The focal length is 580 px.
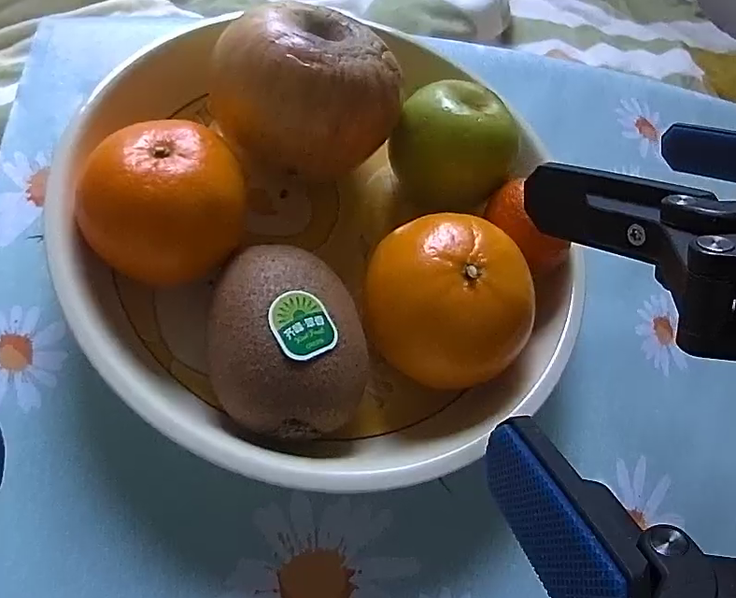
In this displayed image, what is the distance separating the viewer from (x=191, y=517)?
170mm

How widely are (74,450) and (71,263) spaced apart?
0.203ft

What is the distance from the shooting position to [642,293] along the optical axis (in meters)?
0.265

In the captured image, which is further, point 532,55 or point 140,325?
point 532,55

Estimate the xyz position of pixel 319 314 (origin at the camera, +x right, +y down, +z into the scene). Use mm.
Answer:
(-14, 4, 165)

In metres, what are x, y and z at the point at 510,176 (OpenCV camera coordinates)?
(0.057, -0.046, 0.218)

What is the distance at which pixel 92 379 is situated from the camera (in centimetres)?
17.8

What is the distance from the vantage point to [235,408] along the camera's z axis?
16.0 cm

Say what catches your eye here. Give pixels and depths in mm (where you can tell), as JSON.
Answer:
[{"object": "wrinkled apple", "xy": [308, 87], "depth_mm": 174}, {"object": "green apple", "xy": [453, 142], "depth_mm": 202}, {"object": "small mandarin", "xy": [522, 226]}, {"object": "cream bowl", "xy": [326, 471], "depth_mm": 154}, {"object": "stickered kiwi", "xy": [283, 338], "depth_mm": 158}]

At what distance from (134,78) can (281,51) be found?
0.218ft

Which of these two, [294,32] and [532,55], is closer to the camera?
[294,32]

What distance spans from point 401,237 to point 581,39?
0.632m

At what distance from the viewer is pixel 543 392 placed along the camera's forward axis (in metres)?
0.184

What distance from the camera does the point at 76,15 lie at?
474 mm

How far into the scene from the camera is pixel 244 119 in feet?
0.600

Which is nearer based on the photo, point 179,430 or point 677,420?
point 179,430

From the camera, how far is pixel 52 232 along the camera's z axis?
15.8 cm

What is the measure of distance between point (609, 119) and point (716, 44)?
633 mm
